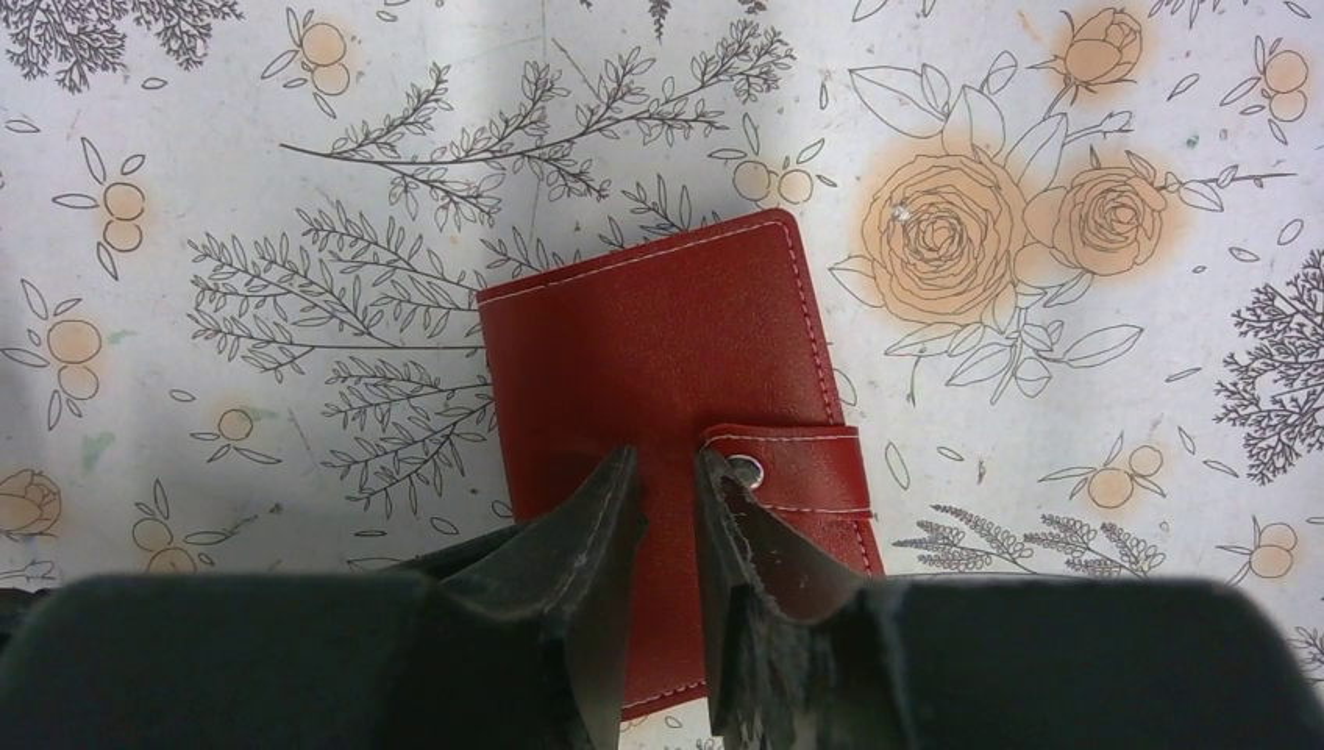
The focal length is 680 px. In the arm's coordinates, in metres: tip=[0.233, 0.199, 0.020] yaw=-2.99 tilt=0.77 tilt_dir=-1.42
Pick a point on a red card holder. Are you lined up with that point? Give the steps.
Red card holder: at (659, 347)
Spot straight below the gripper: (665, 461)
Gap right in the picture ≈ -0.001 m
Gap up in the picture ≈ 0.025 m
Picture right, in the arm's axes = (cos(yaw), sin(yaw)) = (cos(-2.99), sin(-2.99)) = (-0.989, -0.151)
Picture up, in the arm's axes = (-sin(yaw), cos(yaw)) = (0.151, -0.989)
Move = gap right × picture right + gap up × picture up = -0.001 × (-0.989, -0.151) + 0.025 × (0.151, -0.989) = (0.005, -0.025) m
New position = tip + move = (0.233, 0.199) + (0.005, -0.025) = (0.238, 0.174) m
Length of the move = √(0.005² + (-0.025)²) = 0.025 m
Lined up (within 0.02 m)? 0.025 ≥ 0.02, so no
